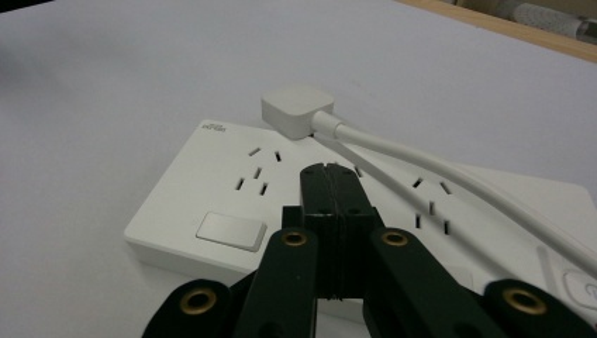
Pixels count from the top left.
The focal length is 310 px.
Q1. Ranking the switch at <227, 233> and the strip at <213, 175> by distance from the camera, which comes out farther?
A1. My answer is the strip.

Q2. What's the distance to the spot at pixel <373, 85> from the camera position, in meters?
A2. Its depth is about 0.251 m.

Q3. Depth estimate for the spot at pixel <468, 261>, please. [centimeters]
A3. Its depth is about 12.7 cm.

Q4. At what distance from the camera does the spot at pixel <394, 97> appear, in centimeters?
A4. It's 24.1 cm away.

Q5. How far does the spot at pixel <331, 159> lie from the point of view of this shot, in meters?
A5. The camera is 0.165 m from the spot at pixel <331, 159>.

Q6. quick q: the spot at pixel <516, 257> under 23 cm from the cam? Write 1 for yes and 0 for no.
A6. 1

